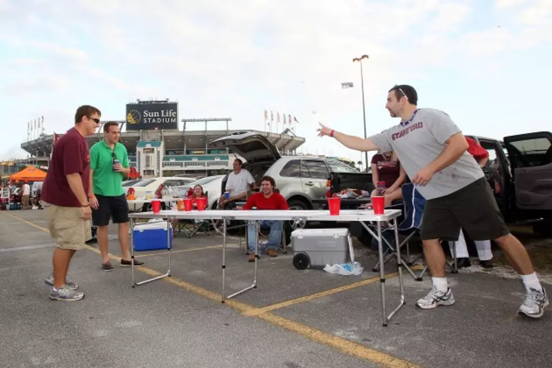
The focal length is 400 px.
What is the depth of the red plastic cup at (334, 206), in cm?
339.8
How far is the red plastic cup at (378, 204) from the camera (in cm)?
323.4
